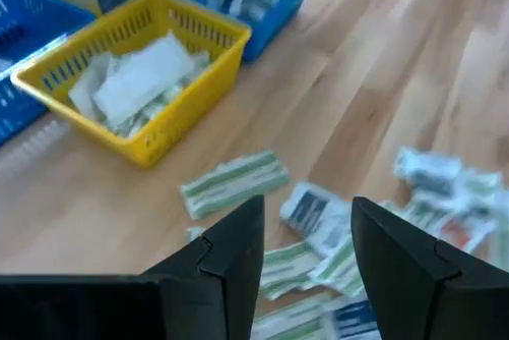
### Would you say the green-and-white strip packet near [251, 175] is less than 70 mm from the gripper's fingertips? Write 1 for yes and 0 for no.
0

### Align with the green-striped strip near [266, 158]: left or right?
Confirmed: left.

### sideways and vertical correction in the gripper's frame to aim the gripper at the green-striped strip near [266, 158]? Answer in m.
Go 0.023 m left and 0.039 m down.

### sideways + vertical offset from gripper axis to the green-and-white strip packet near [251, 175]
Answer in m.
Shift 0.035 m left and 0.049 m down.

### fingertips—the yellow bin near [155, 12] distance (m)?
The gap is 0.293 m.

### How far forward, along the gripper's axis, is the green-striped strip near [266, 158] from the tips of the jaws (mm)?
165 mm or so.

